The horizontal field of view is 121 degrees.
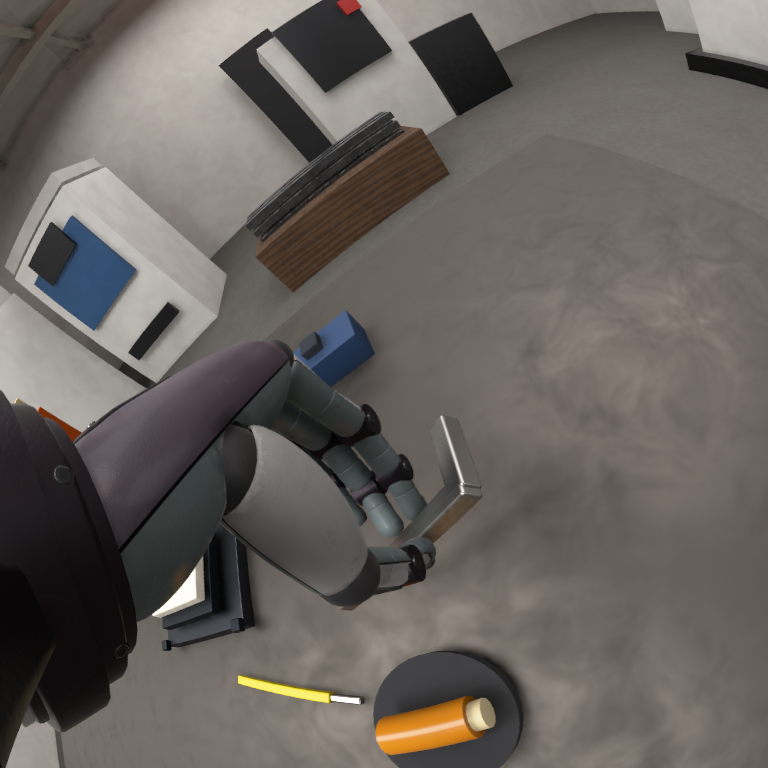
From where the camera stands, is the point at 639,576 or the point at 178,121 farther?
the point at 178,121

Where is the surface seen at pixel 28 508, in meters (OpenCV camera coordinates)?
(-0.045, 0.016, 0.029)

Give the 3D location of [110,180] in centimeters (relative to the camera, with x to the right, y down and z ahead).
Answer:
(-335.9, -249.9, 309.5)

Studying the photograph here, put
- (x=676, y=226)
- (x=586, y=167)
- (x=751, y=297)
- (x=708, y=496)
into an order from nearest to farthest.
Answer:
(x=708, y=496)
(x=751, y=297)
(x=676, y=226)
(x=586, y=167)

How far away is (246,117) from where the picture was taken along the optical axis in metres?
4.888

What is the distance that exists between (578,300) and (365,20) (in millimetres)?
4076

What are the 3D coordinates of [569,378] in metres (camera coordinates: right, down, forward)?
(0.165, -0.005, 0.296)

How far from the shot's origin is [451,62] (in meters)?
2.829

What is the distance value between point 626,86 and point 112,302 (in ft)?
18.359

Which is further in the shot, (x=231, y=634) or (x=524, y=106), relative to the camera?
(x=524, y=106)

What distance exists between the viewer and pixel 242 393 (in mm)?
90

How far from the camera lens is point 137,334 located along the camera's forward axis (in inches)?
143.22

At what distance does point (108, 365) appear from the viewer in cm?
375.8

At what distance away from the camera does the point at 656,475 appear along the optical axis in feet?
0.694

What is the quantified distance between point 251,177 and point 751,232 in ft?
23.418

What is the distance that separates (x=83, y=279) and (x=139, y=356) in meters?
1.192

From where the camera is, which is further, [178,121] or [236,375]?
[178,121]

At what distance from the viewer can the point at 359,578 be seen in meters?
0.098

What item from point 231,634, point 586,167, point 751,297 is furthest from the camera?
point 586,167

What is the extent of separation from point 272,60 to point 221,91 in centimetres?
318.6

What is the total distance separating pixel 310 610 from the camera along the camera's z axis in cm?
31.5

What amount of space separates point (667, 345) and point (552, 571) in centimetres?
21.3

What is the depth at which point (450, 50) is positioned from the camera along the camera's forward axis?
2.725m
